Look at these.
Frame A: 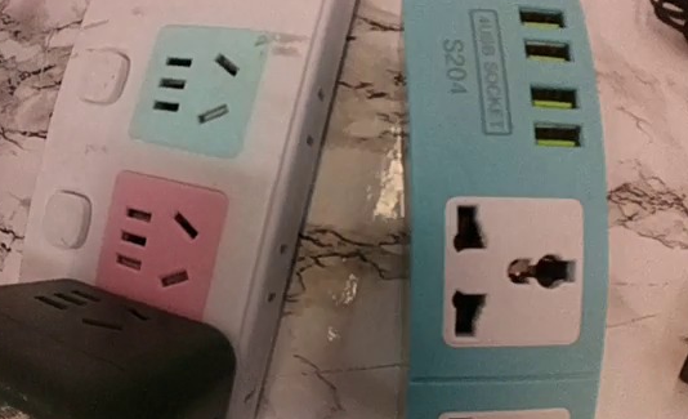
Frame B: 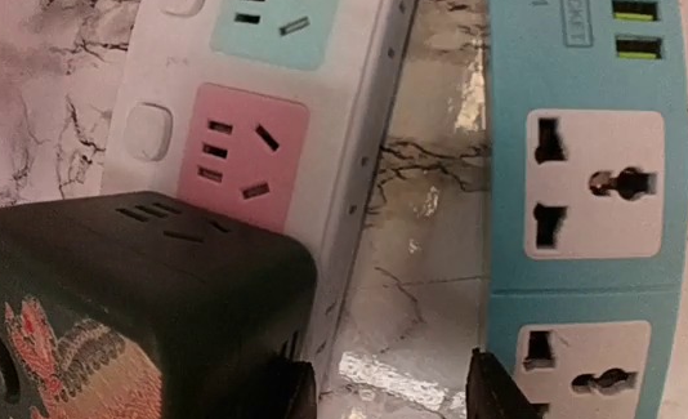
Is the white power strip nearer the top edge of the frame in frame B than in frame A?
Yes.
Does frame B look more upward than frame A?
No.
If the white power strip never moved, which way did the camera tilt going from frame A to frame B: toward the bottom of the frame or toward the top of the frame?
Toward the bottom of the frame.
